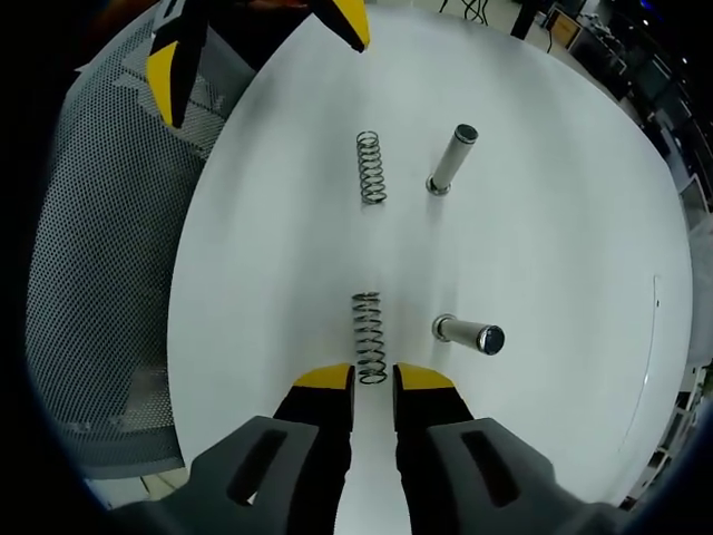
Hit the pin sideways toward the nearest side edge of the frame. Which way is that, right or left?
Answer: right
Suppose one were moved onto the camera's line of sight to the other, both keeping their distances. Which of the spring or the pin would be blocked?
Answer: the spring
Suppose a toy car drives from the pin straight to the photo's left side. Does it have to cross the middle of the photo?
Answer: yes
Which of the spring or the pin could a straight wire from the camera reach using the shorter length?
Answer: the pin
